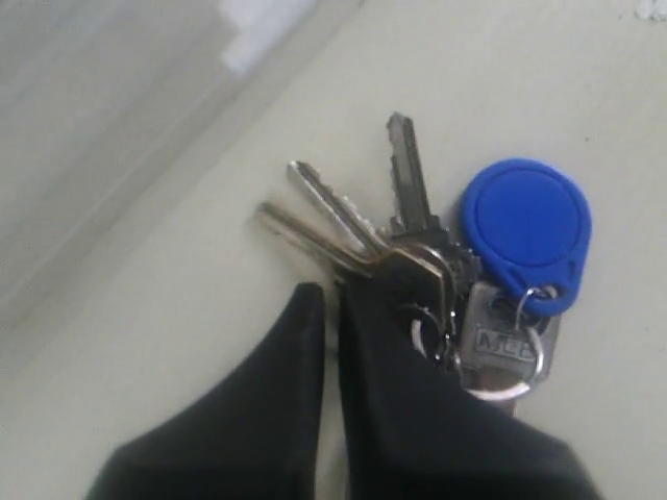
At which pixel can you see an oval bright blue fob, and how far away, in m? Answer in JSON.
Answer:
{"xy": [526, 228], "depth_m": 0.120}

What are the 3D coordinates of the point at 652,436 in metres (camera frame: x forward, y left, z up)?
(0.123, -0.076, -0.050)

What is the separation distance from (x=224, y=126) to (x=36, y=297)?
63 mm

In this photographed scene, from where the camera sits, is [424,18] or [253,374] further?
[424,18]

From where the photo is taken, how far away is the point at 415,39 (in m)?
0.139

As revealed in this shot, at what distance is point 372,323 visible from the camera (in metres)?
0.105

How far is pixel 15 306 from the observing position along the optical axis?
0.420 ft

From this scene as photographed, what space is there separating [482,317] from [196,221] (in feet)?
0.243

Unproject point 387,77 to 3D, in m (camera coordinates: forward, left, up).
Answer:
(0.138, -0.015, 0.040)

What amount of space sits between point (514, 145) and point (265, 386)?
0.300 ft

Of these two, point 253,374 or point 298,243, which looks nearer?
point 253,374

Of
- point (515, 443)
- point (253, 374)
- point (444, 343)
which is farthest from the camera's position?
point (444, 343)

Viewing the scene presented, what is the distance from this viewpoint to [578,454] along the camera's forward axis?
0.122 m

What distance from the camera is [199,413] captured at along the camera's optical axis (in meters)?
0.072

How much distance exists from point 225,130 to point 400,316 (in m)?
0.066

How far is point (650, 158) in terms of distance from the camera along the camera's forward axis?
13.2 cm

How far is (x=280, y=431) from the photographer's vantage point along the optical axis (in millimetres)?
66

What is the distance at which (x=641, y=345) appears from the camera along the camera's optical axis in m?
0.125
